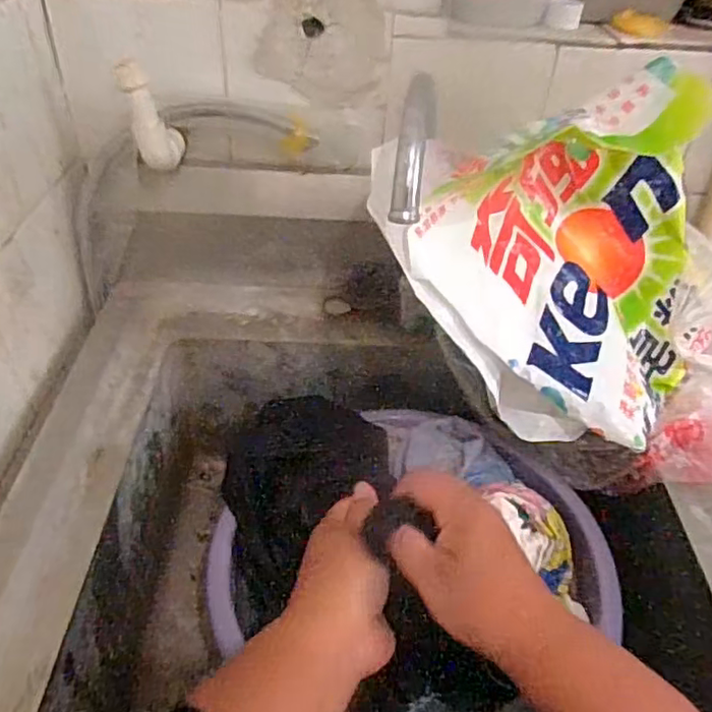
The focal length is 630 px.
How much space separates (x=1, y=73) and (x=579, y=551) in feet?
2.009

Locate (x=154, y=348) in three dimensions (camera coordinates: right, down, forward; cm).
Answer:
(-19.6, -0.7, 60.8)

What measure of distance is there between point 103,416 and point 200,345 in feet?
0.458

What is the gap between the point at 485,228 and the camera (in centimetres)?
52.9

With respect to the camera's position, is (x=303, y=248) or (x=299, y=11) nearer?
(x=299, y=11)

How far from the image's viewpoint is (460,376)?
613 mm

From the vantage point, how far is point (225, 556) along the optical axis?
0.505 meters

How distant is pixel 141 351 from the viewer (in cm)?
59.7

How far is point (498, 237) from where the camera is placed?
20.98 inches

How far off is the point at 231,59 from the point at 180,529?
1.501 feet

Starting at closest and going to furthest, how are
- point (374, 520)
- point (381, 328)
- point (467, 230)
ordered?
point (374, 520) < point (467, 230) < point (381, 328)

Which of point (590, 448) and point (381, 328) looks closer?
point (590, 448)

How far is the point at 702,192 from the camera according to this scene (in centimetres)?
64.3

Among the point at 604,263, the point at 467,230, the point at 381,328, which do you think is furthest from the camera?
the point at 381,328

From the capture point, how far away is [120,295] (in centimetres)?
65.7

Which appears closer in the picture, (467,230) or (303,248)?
(467,230)

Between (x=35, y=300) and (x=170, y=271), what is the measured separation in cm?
14.4

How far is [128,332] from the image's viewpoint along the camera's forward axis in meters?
0.612

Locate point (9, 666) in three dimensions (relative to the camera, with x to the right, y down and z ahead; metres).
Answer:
(-0.209, 0.188, 0.370)

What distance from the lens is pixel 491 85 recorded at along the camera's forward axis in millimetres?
592

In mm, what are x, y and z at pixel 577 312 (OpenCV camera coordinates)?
(191, -37, 542)

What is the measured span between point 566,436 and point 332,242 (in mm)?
307

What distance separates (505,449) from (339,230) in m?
0.280
